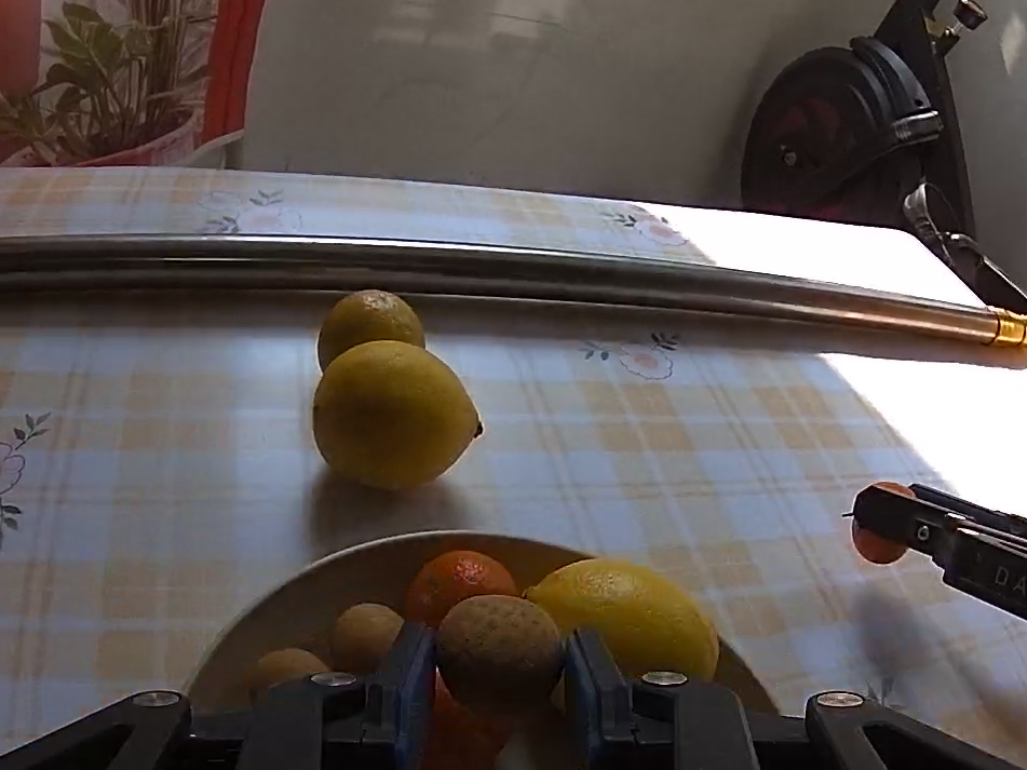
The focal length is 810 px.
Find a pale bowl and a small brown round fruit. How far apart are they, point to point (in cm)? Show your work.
Pale bowl: pixel (295, 603), depth ≈ 24.3 cm
Small brown round fruit: pixel (500, 651), depth ≈ 13.8 cm
Offset across the image ≈ 6.4 cm
Depth offset = 24.3 - 13.8 = 10.5 cm
Straight-line distance = sqrt(offset across the image^2 + depth offset^2) = sqrt(6.4^2 + 10.5^2) = 12.3 cm
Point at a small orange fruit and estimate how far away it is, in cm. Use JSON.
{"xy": [878, 549], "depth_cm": 31.2}
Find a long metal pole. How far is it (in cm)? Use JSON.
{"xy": [295, 257], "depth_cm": 38.4}
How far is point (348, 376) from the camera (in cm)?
28.8
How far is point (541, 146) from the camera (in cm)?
154.5
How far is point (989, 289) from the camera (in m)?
0.956
